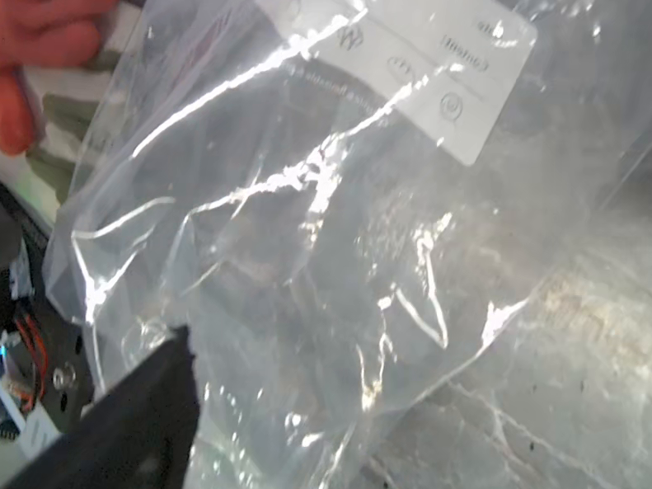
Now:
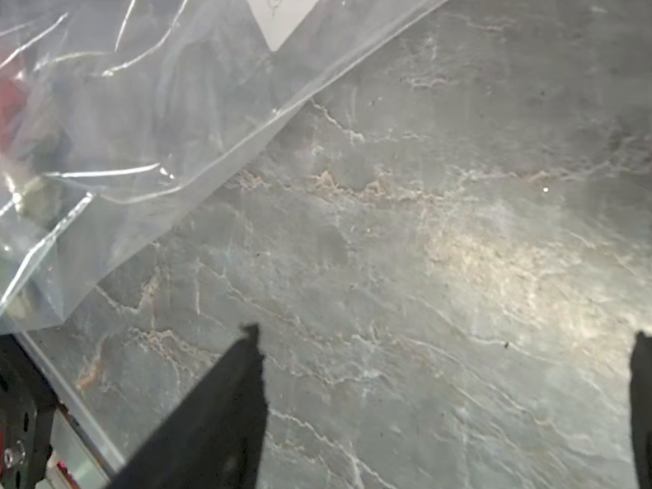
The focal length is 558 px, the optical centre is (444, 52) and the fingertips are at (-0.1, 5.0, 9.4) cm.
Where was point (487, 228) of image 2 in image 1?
out of view
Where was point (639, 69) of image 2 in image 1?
out of view
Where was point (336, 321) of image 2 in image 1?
[486, 268]
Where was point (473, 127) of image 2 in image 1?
out of view
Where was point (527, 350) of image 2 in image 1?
out of view
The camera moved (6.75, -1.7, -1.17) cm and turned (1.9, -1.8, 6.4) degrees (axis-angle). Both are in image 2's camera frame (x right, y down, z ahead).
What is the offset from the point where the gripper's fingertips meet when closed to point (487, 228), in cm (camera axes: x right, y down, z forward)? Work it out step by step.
In image 1: out of view, so can't triangulate
Estimated depth ≈ 16.8 cm
Right of the camera ≈ 1.3 cm
Down from the camera ≈ 5.0 cm
From the fingertips = (right, down, depth) - fingertips = (1.3, 5.0, 16.8) - (-0.1, 5.0, 9.4) = (1.4, 0.0, 7.4) cm
Is that point where the fingertips would close? no
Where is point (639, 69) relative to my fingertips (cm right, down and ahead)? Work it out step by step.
In image 1: out of view, so can't triangulate
Estimated depth ≈ 14.5 cm
Right of the camera = (x - centre x) × depth / focal length = (639 - 444) × 14.5 / 558 = 5.1 cm
Down from the camera = (y - centre y) × depth / focal length = (69 - 52) × 14.5 / 558 = 0.4 cm
From the fingertips = (right, down, depth) - fingertips = (5.1, 0.4, 14.5) - (-0.1, 5.0, 9.4) = (5.2, -4.6, 5.1) cm
Is that point where the fingertips would close? no
